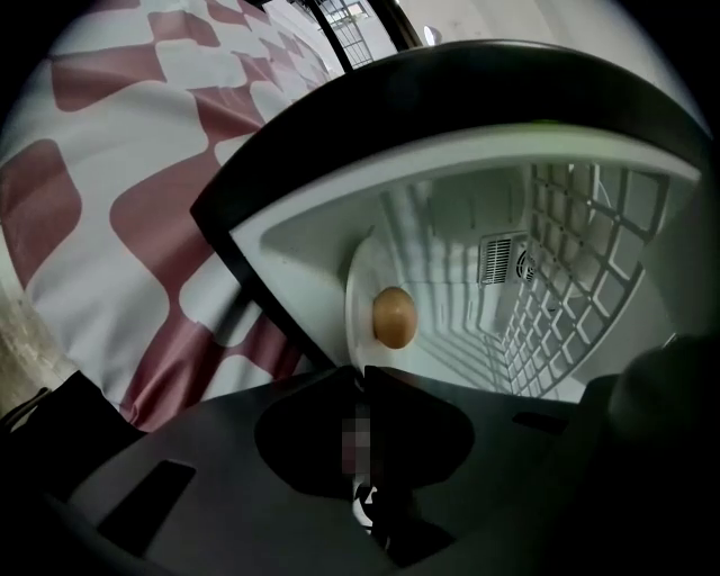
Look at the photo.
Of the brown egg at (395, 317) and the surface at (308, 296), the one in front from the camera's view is the surface at (308, 296).
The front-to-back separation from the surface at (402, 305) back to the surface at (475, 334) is 19.6 cm.
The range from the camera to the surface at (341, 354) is 13.0 cm.
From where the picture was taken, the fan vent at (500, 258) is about 23.1 cm away.
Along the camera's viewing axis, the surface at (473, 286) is 27.8 cm out.
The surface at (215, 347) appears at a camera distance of 8.1 cm.
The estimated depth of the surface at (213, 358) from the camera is 7.8 cm.
